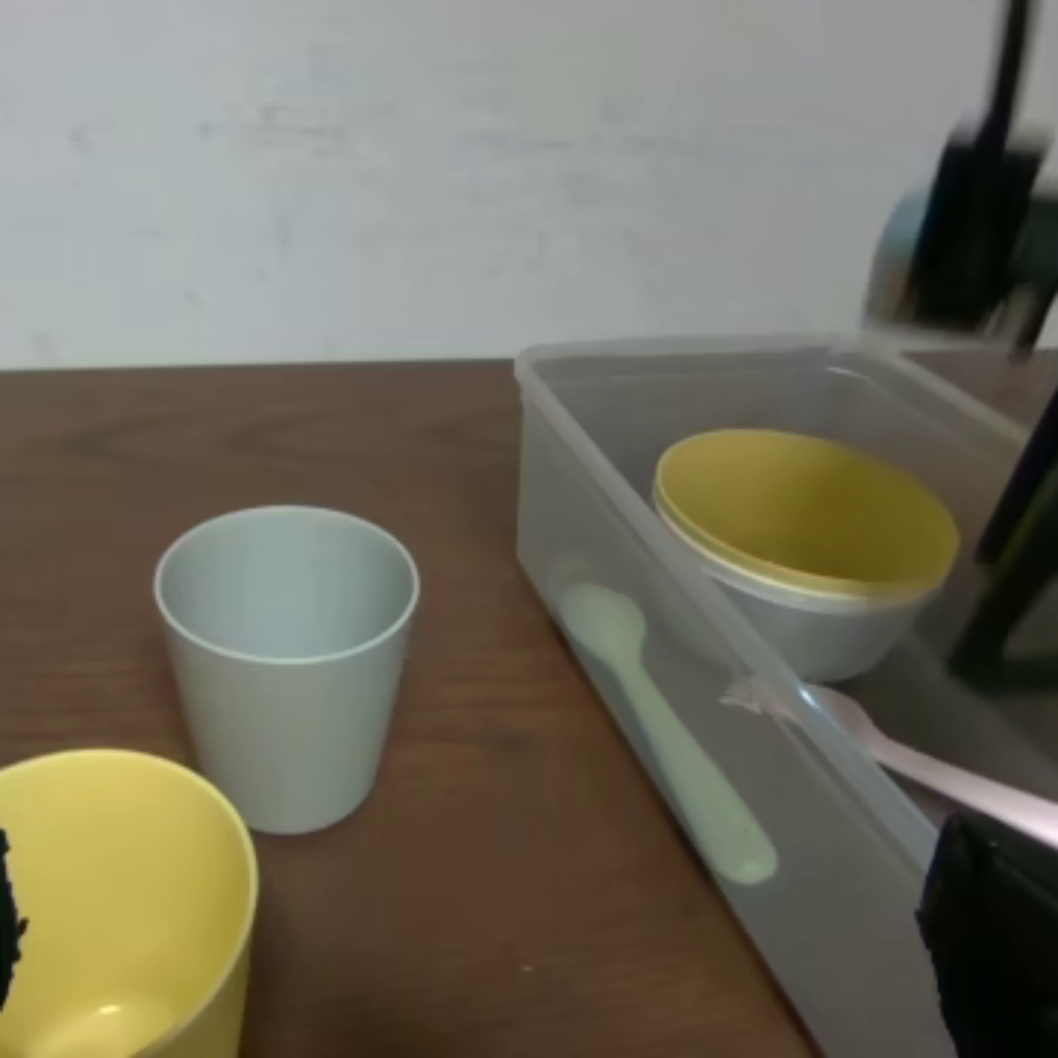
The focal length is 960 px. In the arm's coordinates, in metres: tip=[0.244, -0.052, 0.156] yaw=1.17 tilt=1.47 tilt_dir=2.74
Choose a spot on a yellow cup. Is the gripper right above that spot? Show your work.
Yellow cup: at (133, 877)
Going straight down, the gripper lands: below the picture
Offset right in the picture ≈ -0.065 m
Offset up in the picture ≈ 0.090 m
Picture right, in the arm's axes = (cos(yaw), sin(yaw)) = (cos(1.17), sin(1.17)) = (0.390, 0.921)
Picture up, in the arm's axes = (-sin(yaw), cos(yaw)) = (-0.921, 0.390)
Move = offset right * picture right + offset up * picture up = -0.065 * (0.390, 0.921) + 0.090 * (-0.921, 0.390) = (-0.108, -0.025) m
Goal = tip + move = (0.244, -0.052) + (-0.108, -0.025) = (0.136, -0.077) m
Length of the move = sqrt((-0.108)^2 + (-0.025)^2) = 0.111 m
Lined up (within 0.02 m)? 0.111 >= 0.02, so no
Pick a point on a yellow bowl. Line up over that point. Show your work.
Yellow bowl: at (812, 515)
Going straight down, the gripper lands: below the picture
Offset right in the picture ≈ 0.169 m
Offset up in the picture ≈ 0.295 m
Picture right, in the arm's axes = (cos(yaw), sin(yaw)) = (cos(1.17), sin(1.17)) = (0.390, 0.921)
Picture up, in the arm's axes = (-sin(yaw), cos(yaw)) = (-0.921, 0.390)
Move = offset right * picture right + offset up * picture up = 0.169 * (0.390, 0.921) + 0.295 * (-0.921, 0.390) = (-0.206, 0.271) m
Goal = tip + move = (0.244, -0.052) + (-0.206, 0.271) = (0.038, 0.219) m
Length of the move = sqrt((-0.206)^2 + 0.271^2) = 0.340 m
Already lined up (within 0.02 m)? 0.340 >= 0.02, so no
